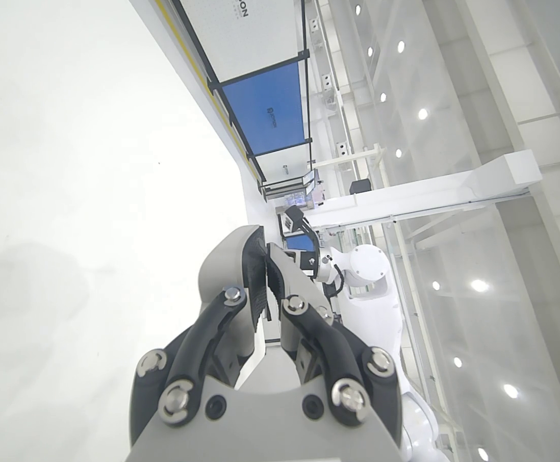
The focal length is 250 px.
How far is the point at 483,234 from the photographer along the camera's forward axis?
3.583 metres

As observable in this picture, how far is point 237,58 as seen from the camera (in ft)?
6.768

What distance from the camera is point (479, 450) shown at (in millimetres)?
3774

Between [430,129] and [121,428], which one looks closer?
[121,428]

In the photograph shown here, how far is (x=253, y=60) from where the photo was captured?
2.112 metres

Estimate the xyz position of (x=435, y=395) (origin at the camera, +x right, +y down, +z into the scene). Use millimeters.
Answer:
(3103, 3288, 4580)

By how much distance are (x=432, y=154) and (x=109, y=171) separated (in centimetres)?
502.9

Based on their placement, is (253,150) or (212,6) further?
(253,150)

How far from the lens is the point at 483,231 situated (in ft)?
11.754

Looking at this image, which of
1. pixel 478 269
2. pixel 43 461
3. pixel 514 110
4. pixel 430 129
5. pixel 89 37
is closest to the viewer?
pixel 43 461

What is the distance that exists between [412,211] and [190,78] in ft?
10.777

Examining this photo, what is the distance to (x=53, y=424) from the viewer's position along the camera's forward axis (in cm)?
12.7

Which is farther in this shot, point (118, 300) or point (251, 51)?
point (251, 51)

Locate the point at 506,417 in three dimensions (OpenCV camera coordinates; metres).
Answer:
(3.349, 2.744, 3.293)

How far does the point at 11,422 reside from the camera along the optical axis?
0.106m

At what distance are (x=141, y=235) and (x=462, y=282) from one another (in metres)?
4.988

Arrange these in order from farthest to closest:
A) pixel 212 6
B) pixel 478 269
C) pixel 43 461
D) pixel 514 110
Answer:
1. pixel 478 269
2. pixel 514 110
3. pixel 212 6
4. pixel 43 461

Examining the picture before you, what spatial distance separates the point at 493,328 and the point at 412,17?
502.2 cm

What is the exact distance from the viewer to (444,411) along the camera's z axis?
441.2cm

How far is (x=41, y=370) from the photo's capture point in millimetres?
129

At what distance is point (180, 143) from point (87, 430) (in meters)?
0.379

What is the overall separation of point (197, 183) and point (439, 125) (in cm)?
476.1

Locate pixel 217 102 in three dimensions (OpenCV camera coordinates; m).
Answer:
(-0.656, -1.335, 2.431)
